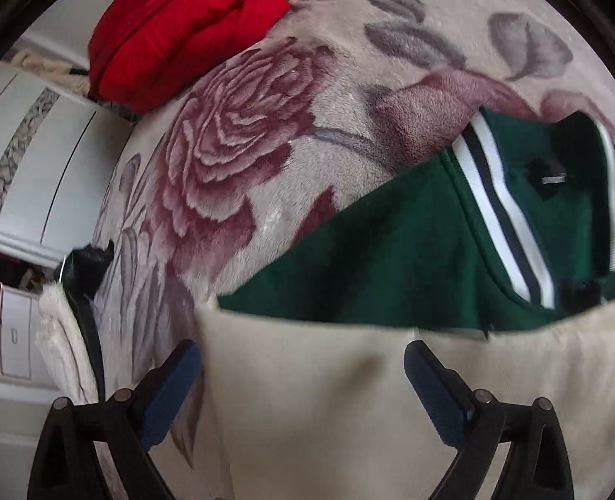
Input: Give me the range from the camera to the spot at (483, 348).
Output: 12.5 centimetres
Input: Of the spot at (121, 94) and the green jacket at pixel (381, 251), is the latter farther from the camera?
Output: no
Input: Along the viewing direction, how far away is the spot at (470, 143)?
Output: 15.4 centimetres
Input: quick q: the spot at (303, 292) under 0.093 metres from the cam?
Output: no
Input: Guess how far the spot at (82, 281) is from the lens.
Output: 40.4 centimetres
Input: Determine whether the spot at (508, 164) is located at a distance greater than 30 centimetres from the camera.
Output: no
